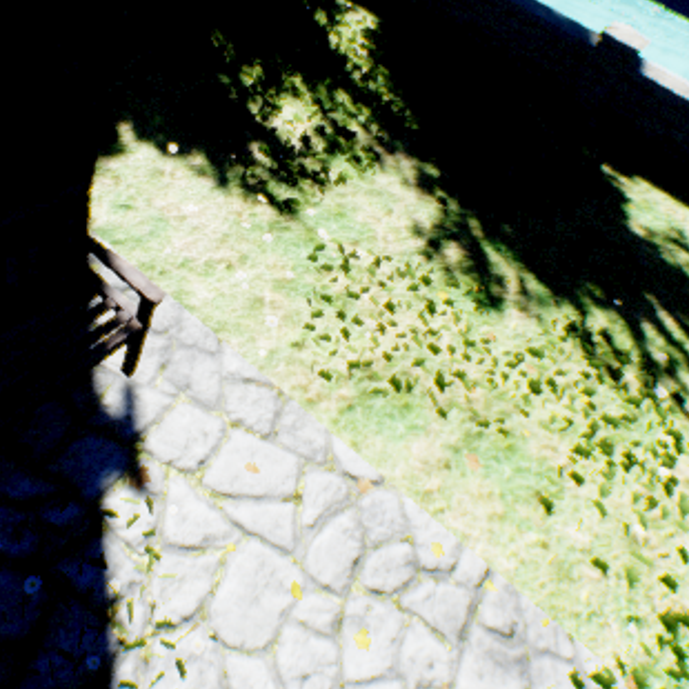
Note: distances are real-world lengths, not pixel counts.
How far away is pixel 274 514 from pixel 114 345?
4.09ft

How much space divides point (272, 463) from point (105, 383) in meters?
1.05

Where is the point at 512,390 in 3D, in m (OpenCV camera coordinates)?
(1.11, 0.28, 5.24)

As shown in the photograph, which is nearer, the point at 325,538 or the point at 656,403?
the point at 325,538

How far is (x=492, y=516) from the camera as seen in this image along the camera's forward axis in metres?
4.51

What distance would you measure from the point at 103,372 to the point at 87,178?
136 cm

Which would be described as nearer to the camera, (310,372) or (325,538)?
(325,538)

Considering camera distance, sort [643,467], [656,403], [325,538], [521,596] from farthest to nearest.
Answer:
[656,403], [643,467], [521,596], [325,538]

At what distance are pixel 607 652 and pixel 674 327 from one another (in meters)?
3.13

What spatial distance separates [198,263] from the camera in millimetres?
4813

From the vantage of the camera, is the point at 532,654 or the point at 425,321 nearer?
the point at 532,654

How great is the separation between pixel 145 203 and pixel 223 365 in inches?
58.1

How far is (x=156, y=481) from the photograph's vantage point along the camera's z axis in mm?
3758

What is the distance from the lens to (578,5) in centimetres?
1702

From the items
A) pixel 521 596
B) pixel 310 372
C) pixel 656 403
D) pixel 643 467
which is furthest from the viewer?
pixel 656 403

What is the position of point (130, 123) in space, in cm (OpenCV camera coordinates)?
(-176, -182, 546)

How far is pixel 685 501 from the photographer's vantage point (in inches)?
201

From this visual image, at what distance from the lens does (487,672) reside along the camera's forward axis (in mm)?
3911

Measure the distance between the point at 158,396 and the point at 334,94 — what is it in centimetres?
411

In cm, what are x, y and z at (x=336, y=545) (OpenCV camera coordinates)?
(-8, 104, 398)

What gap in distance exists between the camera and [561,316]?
5.98 metres

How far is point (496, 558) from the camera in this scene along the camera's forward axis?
434 cm

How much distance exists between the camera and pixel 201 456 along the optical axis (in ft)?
13.0
